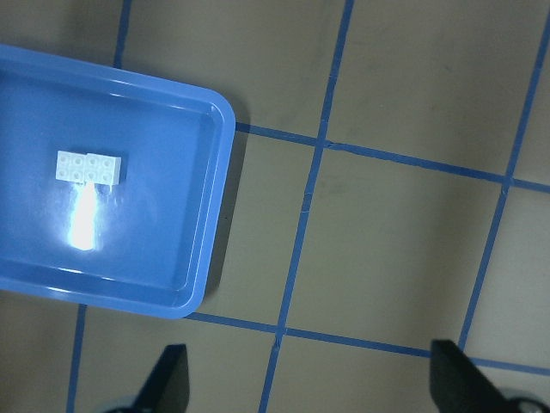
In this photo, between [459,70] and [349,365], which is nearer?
[459,70]

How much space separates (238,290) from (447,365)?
38.4 cm

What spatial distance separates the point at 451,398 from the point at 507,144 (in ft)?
1.45

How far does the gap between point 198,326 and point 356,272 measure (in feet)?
0.69

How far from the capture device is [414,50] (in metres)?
0.46

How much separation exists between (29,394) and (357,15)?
61.6 cm

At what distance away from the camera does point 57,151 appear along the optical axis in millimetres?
461

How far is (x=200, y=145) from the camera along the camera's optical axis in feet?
1.53

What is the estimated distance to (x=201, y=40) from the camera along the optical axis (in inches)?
17.75

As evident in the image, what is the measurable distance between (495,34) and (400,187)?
20.9cm

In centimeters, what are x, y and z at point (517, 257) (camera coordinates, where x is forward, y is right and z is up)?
(50.6, 30.4, -6.9)

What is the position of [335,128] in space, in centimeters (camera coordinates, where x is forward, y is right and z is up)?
(47.2, 6.6, 8.9)

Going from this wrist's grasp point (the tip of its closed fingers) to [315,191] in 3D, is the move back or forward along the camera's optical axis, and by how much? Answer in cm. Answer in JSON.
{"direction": "forward", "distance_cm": 32.2}

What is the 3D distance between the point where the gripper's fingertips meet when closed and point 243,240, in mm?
332

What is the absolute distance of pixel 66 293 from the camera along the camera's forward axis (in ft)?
1.49

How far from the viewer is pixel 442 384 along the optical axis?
0.14 metres

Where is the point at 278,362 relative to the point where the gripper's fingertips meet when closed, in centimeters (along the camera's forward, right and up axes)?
(35.2, -1.4, -14.5)

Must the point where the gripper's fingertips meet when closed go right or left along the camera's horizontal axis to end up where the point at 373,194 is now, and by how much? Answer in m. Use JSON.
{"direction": "right", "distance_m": 0.103}

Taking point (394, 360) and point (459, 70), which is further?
point (394, 360)

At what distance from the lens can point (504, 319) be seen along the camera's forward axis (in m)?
0.52

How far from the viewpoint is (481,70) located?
1.542 feet

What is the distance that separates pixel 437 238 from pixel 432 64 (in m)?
0.21

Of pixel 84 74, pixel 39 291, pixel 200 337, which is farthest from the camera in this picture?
pixel 200 337

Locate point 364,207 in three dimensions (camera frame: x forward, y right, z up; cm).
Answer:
(48.8, 10.4, -0.5)

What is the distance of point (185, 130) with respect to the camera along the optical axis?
0.46 metres

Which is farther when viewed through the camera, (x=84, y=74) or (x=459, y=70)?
(x=459, y=70)

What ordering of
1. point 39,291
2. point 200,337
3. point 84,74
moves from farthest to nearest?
point 200,337 → point 39,291 → point 84,74
